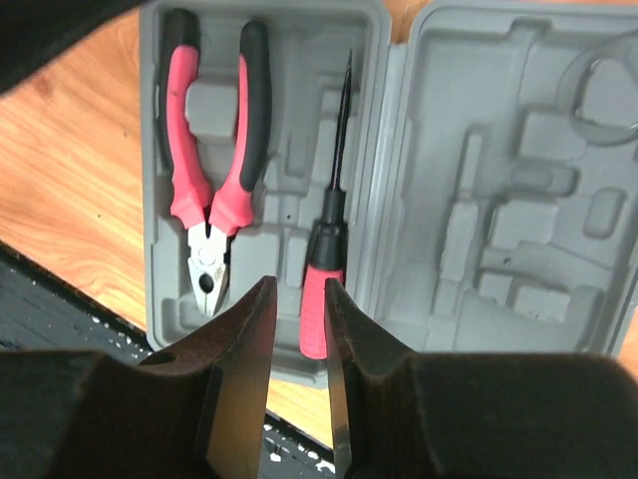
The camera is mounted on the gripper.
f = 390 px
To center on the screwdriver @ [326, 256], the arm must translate right.
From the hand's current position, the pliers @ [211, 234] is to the left.
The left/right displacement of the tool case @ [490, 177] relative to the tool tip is 9 cm right.
